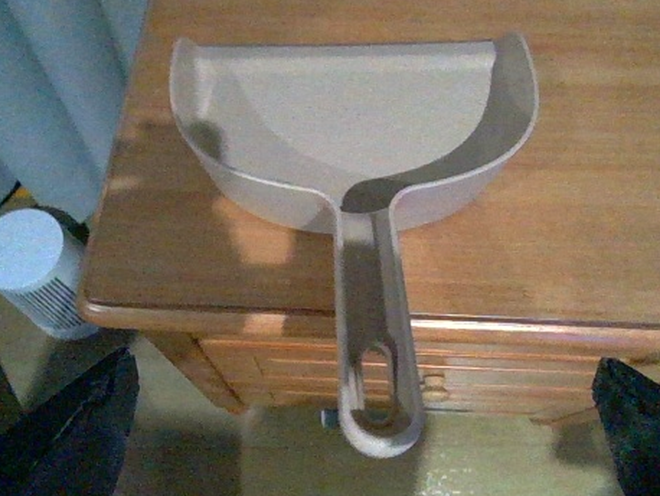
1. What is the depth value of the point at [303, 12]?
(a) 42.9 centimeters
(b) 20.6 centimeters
a
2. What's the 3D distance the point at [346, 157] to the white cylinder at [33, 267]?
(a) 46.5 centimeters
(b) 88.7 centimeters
a
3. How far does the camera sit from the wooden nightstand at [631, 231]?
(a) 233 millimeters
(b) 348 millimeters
b
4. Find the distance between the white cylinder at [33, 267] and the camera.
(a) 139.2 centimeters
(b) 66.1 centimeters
b
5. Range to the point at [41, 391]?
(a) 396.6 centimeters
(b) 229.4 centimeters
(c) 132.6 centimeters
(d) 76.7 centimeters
d
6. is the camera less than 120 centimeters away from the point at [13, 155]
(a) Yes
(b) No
a
